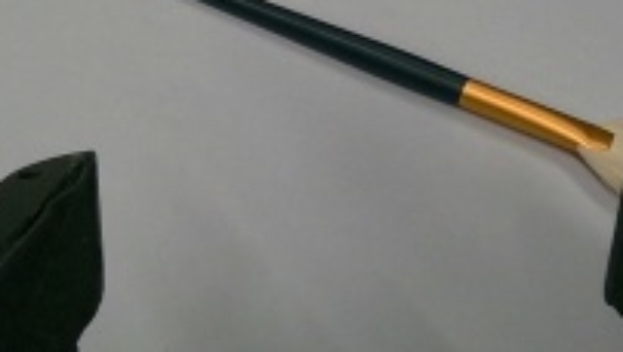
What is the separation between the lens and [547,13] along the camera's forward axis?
7.11 inches

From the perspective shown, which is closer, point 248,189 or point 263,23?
point 248,189

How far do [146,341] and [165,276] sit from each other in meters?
0.01

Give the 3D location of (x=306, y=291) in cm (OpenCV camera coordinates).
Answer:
(-0.1, 2.4, 14.1)

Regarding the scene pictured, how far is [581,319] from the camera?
0.14 m

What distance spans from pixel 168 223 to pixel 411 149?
59mm

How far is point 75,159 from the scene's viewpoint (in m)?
0.09

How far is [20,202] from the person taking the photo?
8.0 centimetres

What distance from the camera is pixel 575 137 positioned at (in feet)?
0.50

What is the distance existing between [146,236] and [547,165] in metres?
0.09

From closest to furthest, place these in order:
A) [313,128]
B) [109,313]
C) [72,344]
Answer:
1. [72,344]
2. [109,313]
3. [313,128]

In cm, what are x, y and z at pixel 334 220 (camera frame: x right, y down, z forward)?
(0.5, 1.0, 14.9)

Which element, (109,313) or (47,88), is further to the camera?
(47,88)

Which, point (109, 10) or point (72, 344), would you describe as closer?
point (72, 344)

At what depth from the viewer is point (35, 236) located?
2.96 inches

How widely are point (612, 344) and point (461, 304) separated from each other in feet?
0.10

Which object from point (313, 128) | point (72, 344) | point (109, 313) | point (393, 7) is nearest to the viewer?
point (72, 344)

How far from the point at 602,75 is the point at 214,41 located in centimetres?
10.1

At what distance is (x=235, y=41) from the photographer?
0.18 metres

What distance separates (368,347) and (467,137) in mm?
56

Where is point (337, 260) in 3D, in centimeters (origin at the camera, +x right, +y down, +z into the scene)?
(0.5, 1.8, 14.4)

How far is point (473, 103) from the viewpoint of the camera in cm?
16.1

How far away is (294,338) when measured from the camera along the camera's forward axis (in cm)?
13.5
